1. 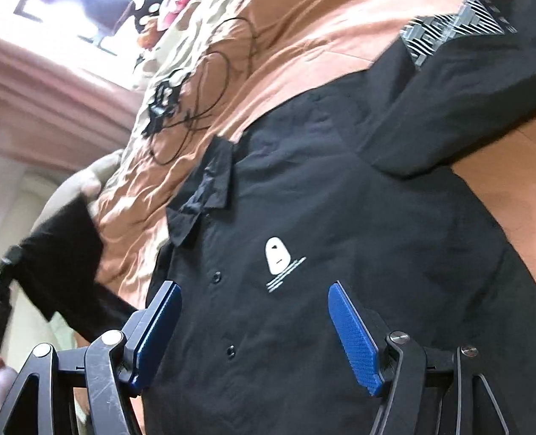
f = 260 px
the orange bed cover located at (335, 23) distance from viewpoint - 32 centimetres
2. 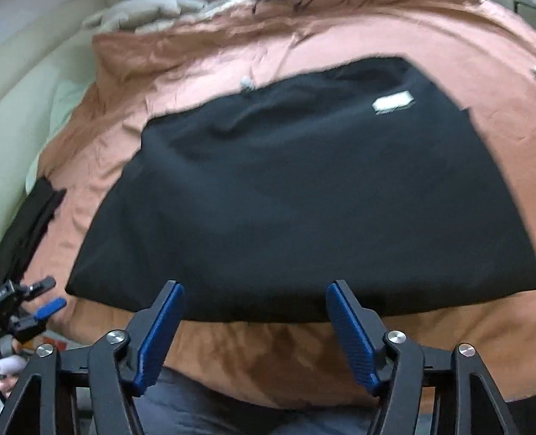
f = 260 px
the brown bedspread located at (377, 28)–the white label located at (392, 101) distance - 36 centimetres
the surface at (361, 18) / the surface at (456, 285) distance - 64 centimetres
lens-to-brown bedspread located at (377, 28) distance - 43 centimetres
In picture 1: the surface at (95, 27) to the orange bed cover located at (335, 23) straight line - 161 centimetres
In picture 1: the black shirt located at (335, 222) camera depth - 21 centimetres
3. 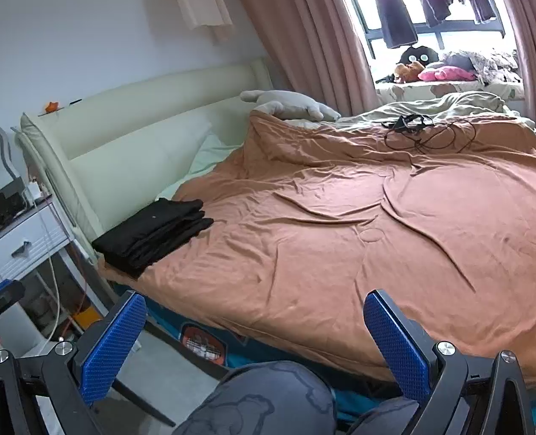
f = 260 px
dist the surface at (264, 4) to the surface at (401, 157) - 173 centimetres
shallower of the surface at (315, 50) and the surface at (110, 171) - The surface at (110, 171)
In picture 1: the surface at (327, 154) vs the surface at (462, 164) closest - The surface at (462, 164)
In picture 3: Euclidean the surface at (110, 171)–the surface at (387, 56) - 248 centimetres
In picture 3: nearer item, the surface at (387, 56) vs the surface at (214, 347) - The surface at (214, 347)
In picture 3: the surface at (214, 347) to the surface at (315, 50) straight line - 192 centimetres
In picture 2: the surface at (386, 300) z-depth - 16 centimetres
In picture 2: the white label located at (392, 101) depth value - 25 centimetres
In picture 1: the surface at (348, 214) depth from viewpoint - 20 centimetres
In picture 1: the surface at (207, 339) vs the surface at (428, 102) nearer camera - The surface at (428, 102)
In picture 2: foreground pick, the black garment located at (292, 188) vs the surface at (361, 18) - The black garment located at (292, 188)
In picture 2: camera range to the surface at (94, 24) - 79 centimetres
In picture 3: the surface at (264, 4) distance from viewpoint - 157 centimetres
